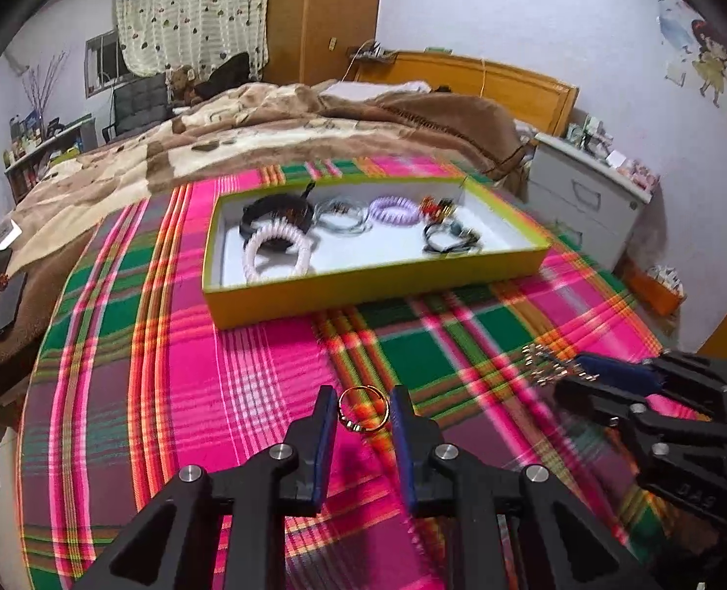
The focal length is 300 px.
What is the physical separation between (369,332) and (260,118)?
1.045 meters

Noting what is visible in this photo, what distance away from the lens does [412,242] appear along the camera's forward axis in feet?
0.879

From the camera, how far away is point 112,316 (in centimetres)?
17.5

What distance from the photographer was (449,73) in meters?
1.225

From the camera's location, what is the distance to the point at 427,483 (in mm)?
68

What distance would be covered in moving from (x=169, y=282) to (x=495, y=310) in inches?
10.19

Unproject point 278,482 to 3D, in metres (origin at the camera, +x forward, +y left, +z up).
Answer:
(0.067, 0.023, -0.050)

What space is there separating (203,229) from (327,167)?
0.700 ft

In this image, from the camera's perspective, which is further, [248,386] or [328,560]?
[248,386]

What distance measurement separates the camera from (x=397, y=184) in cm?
31.8

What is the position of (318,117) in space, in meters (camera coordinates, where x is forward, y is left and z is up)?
(0.968, 0.166, 0.660)

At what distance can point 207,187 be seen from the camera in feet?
1.143

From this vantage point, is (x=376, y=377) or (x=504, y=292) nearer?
(x=376, y=377)

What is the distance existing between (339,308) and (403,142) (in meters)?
0.721

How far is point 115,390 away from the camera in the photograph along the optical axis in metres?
0.132

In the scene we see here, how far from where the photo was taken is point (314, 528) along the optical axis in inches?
3.97

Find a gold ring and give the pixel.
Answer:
(364, 408)

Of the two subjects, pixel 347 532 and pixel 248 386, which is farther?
pixel 248 386
